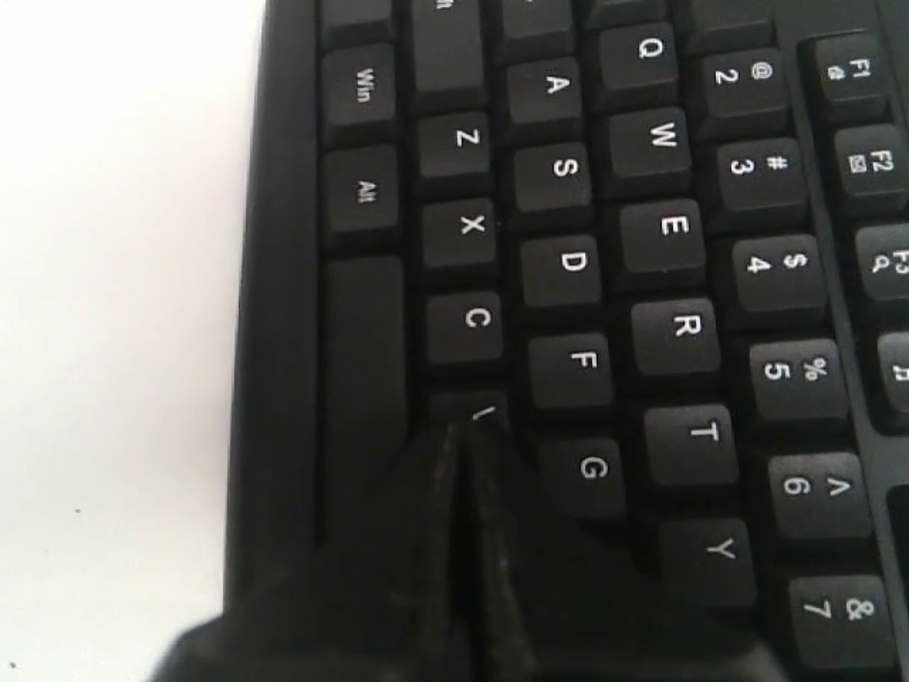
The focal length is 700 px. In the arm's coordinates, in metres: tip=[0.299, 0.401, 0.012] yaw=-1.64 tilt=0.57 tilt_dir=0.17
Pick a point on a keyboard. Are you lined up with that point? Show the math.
Keyboard: at (604, 228)
Where the gripper would land: (465, 507)
Error right in the image ≈ 0.025 m
Error up in the image ≈ 0.053 m
Image right, in the arm's axes = (cos(yaw), sin(yaw)) = (cos(-1.64), sin(-1.64)) = (-0.069, -0.998)
Image up, in the arm's axes = (-sin(yaw), cos(yaw)) = (0.998, -0.069)
Move = error right · image right + error up · image up = 0.025 · (-0.069, -0.998) + 0.053 · (0.998, -0.069) = (0.051, -0.029) m
Target = tip + move = (0.299, 0.401) + (0.051, -0.029) = (0.350, 0.372) m
Distance to move = √(0.051² + (-0.029)²) = 0.059 m
Lined up (within 0.02 m)? 0.059 ≥ 0.02, so no
